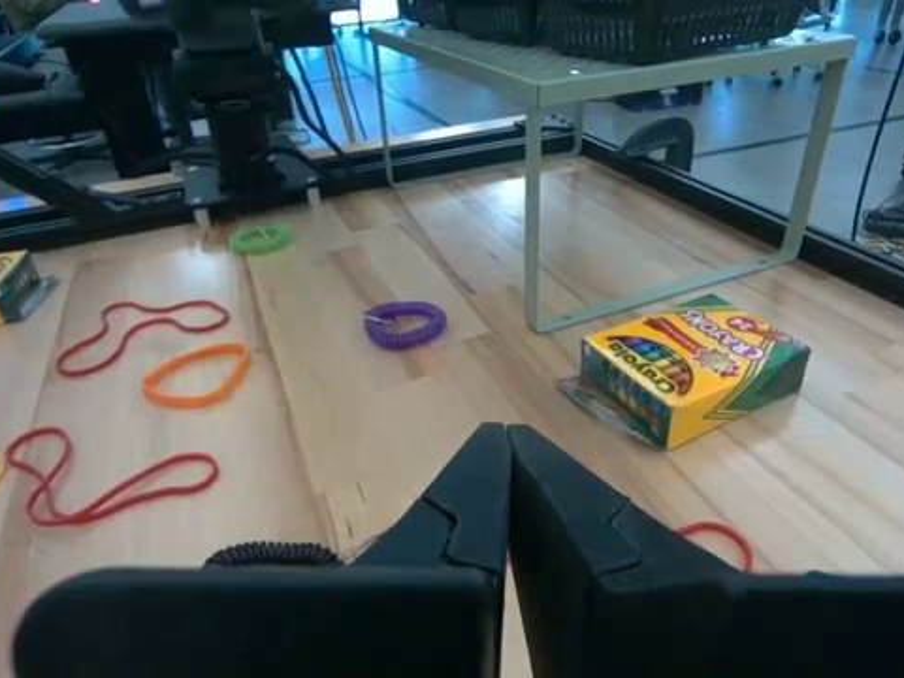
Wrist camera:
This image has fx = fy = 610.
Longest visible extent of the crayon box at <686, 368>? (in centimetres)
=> around 10.6 centimetres
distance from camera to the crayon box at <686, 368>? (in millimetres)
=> Approximately 312 millimetres.
